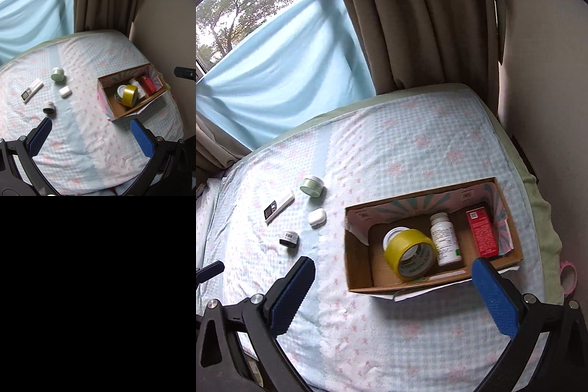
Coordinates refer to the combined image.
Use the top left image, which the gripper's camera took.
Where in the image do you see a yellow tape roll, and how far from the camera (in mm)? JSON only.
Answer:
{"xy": [130, 95], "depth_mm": 354}

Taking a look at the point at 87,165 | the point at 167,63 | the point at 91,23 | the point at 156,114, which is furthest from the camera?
the point at 91,23

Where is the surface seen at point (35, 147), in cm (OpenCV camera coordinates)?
(-5.9, 5.0, 6.4)

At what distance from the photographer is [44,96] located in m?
0.420

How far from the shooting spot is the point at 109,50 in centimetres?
56.4

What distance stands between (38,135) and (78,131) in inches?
12.59

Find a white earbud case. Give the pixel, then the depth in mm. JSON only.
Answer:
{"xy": [65, 91], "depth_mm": 423}

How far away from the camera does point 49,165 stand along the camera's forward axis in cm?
28.8

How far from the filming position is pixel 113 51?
0.562 m

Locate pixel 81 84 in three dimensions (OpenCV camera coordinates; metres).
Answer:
(-0.085, -0.068, 0.460)

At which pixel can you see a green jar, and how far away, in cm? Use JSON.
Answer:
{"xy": [57, 74], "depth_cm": 40.9}

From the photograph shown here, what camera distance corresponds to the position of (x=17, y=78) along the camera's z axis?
439 millimetres

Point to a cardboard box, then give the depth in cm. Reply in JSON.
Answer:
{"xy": [107, 104], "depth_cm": 34.0}

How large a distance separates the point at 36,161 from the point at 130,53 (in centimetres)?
85.4

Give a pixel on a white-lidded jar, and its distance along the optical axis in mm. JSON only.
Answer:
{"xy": [120, 90], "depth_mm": 397}

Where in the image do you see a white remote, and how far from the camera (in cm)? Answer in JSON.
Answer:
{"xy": [32, 90], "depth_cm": 40.7}

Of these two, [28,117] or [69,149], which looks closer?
[69,149]

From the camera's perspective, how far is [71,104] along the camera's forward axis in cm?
41.9

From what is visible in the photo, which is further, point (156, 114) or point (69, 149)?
point (156, 114)

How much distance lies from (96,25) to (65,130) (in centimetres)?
88.5

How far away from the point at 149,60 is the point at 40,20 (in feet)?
3.677

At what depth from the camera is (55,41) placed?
571 millimetres

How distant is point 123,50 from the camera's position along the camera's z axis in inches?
22.80
